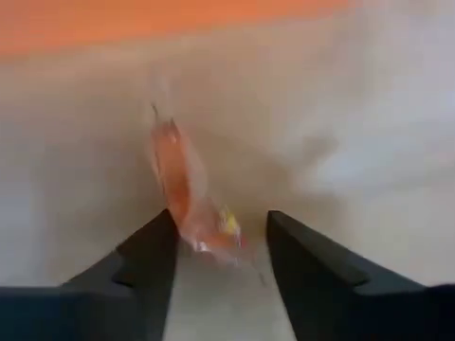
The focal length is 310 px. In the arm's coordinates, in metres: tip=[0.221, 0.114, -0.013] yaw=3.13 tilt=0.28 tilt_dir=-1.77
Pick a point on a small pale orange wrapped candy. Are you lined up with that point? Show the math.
Small pale orange wrapped candy: at (189, 200)
Where the gripper would land: (226, 226)
Gap right in the image ≈ -0.014 m
Gap up in the image ≈ 0.011 m
Image right, in the arm's axes = (cos(yaw), sin(yaw)) = (cos(3.13), sin(3.13)) = (-1.000, 0.012)
Image up, in the arm's axes = (-sin(yaw), cos(yaw)) = (-0.012, -1.000)
Move = gap right * image right + gap up * image up = -0.014 * (-1.000, 0.012) + 0.011 * (-0.012, -1.000) = (0.014, -0.011) m
Target = tip + move = (0.221, 0.114) + (0.014, -0.011) = (0.235, 0.103) m
Length of the move = sqrt(0.014^2 + (-0.011)^2) = 0.018 m
Lined up (within 0.02 m)? 0.018 < 0.02, so yes
